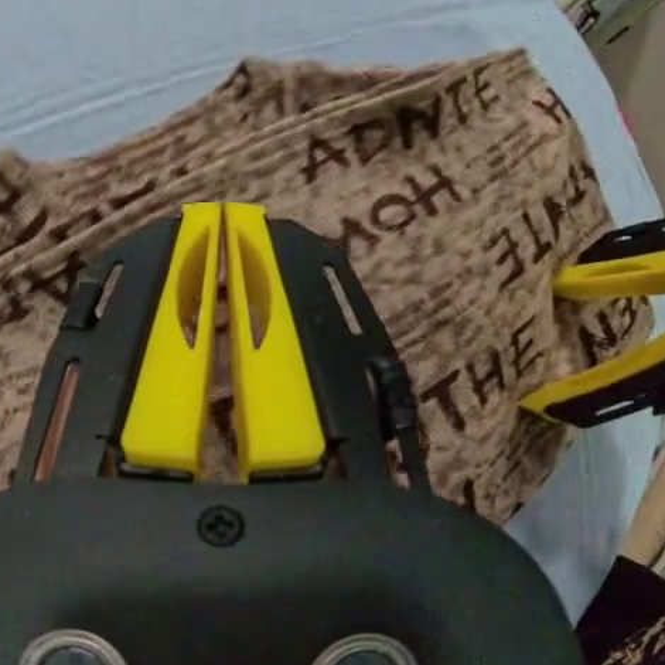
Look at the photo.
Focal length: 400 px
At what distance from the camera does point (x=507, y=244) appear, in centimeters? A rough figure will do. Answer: 28 cm
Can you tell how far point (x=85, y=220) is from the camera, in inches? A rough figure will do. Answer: 7 in
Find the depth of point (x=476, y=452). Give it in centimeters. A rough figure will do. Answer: 26 cm
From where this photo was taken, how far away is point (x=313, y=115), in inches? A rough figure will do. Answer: 9 in
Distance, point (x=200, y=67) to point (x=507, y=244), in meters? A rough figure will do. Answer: 0.25 m
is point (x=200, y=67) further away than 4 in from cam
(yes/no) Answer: yes
